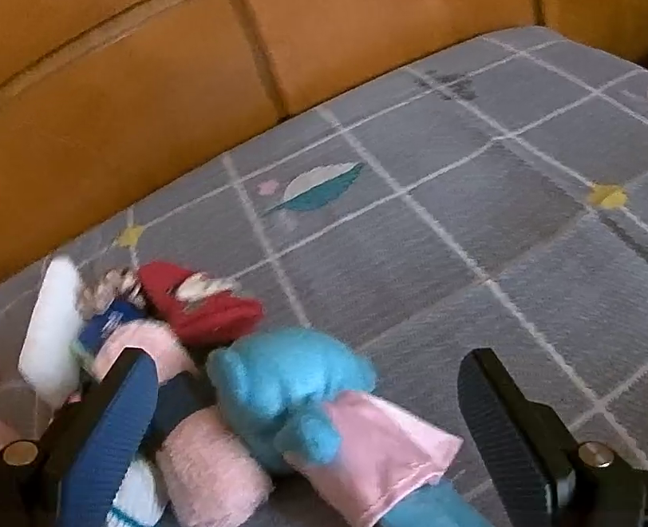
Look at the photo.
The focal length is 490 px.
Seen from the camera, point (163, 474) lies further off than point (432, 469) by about 44 millimeters.
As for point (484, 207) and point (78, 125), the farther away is point (78, 125).
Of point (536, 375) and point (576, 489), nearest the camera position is point (576, 489).
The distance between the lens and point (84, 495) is 72 millimeters.
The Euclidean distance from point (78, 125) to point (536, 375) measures 434 millimeters.
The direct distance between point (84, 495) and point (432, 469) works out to 132 millimeters.
